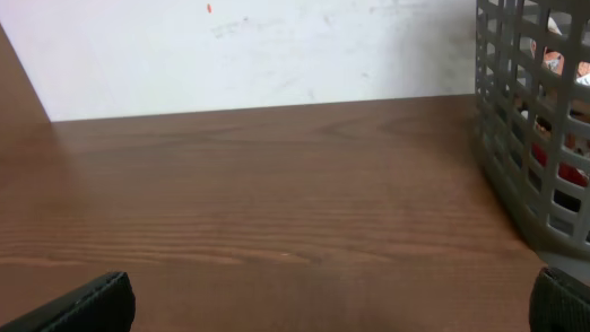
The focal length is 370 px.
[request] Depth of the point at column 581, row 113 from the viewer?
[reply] 214mm
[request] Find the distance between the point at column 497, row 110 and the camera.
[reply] 332mm
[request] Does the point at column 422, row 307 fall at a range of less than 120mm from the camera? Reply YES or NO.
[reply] NO
